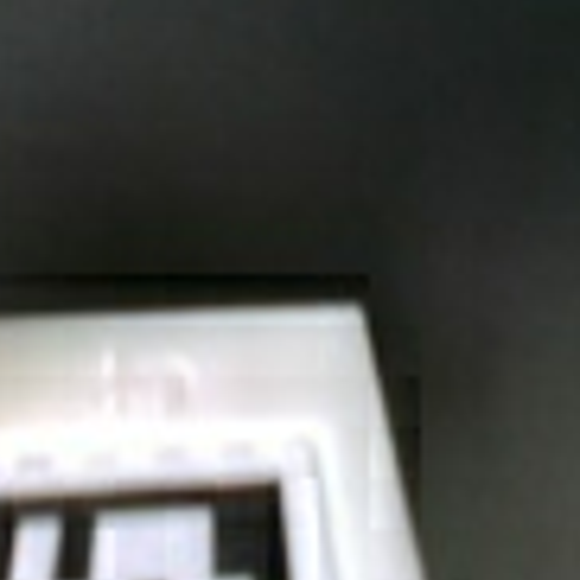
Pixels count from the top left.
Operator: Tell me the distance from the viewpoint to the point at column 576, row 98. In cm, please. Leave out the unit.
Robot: 10
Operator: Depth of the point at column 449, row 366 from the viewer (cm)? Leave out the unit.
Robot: 10
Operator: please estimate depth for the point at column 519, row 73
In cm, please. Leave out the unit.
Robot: 9
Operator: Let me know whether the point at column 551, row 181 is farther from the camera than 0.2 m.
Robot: No
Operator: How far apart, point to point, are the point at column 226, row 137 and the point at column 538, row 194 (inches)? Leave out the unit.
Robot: 1
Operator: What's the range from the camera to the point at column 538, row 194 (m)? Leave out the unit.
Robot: 0.10
